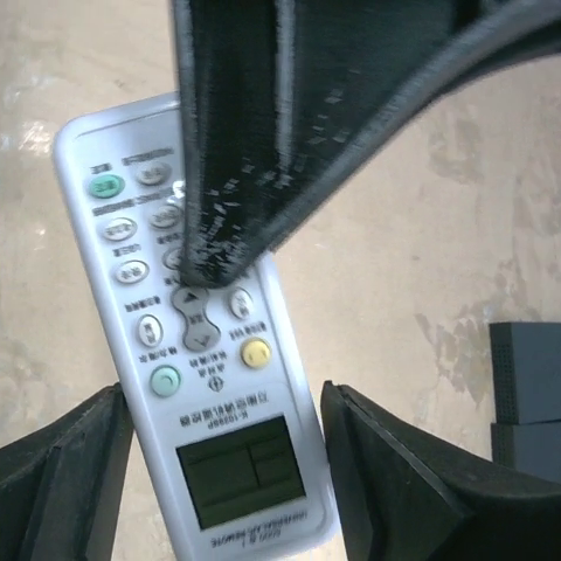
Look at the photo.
Question: gap between jaw tips and the white remote control?
a) 4 centimetres
b) 2 centimetres
Answer: b) 2 centimetres

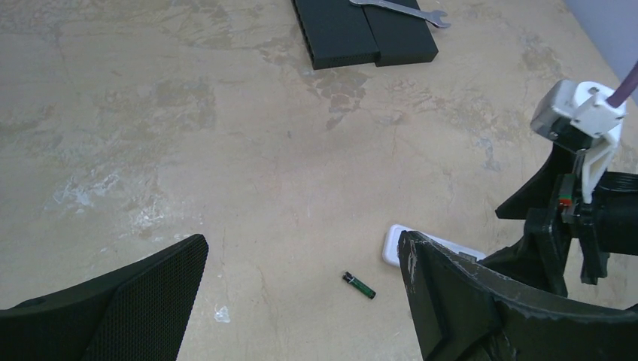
Question: gap between jaw tips and the green battery?
a) 50 centimetres
b) 25 centimetres
c) 71 centimetres
d) 35 centimetres
Answer: b) 25 centimetres

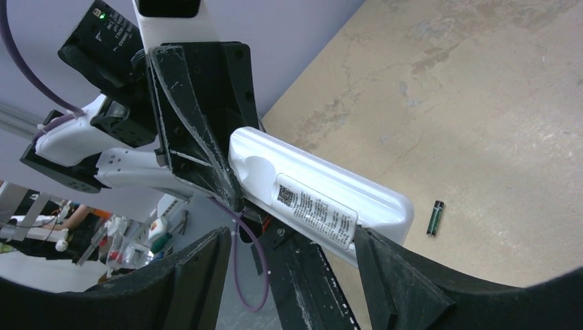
Question: gap between jaw tips and the green battery?
a) 27 centimetres
b) 101 centimetres
c) 52 centimetres
Answer: a) 27 centimetres

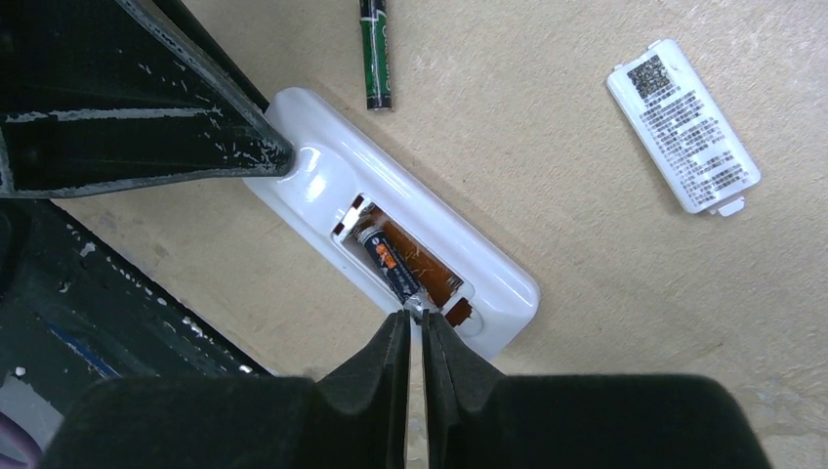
Question: gap between jaw tips and the battery at (378, 72)?
a) 4 centimetres
b) 9 centimetres
c) 19 centimetres
Answer: b) 9 centimetres

